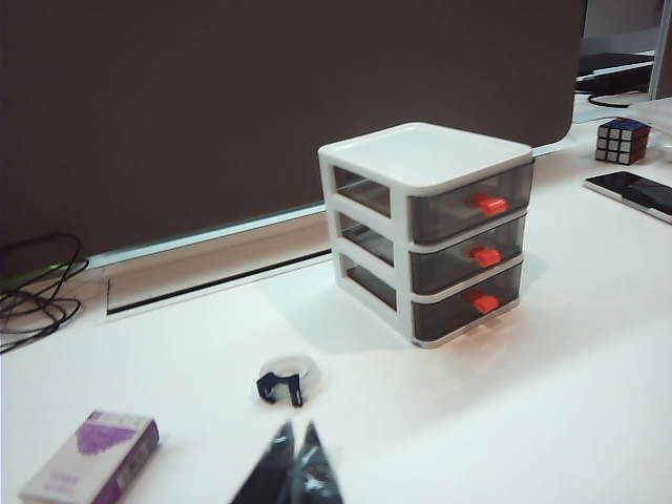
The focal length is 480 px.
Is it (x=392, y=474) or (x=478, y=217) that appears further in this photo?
(x=478, y=217)

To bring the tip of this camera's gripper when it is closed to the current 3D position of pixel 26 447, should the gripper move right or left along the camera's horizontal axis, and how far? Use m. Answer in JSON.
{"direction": "left", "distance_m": 0.241}

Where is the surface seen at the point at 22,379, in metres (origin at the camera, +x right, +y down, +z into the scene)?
(-0.304, 0.119, 0.451)

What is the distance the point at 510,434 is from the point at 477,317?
0.127m

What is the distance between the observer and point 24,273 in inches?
24.08

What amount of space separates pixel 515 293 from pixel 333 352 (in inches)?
7.40

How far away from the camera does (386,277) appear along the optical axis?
0.439 m

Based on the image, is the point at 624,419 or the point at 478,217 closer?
the point at 624,419

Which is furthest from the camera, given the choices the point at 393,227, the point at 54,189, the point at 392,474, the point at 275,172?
the point at 275,172

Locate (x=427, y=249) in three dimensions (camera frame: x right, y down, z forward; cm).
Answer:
(6.7, -0.3, 38.5)

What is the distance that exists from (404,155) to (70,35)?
15.35 inches

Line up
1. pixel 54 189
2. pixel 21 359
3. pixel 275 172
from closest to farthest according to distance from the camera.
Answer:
pixel 21 359 → pixel 54 189 → pixel 275 172

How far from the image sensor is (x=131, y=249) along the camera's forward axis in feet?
2.150

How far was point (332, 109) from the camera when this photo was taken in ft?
2.176

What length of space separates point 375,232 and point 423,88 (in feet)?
1.093

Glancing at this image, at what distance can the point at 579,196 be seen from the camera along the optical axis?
2.263 feet

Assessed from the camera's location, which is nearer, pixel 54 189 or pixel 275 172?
pixel 54 189

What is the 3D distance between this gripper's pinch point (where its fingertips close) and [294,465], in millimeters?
265

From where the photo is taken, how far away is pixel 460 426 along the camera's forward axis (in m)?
0.351

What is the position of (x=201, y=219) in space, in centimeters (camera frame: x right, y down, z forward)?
(-20.1, -4.7, 66.6)

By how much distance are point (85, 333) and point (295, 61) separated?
0.409 metres

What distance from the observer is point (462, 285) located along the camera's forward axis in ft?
1.378

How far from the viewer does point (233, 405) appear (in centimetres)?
39.3

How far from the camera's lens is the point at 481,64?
28.27 inches

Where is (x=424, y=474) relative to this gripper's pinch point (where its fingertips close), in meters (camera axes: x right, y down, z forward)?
(0.062, 0.110, 0.225)

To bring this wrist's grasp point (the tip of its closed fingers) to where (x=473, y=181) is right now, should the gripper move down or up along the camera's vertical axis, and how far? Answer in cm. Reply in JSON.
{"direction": "up", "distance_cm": 9.6}

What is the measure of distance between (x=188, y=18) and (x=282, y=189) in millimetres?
243
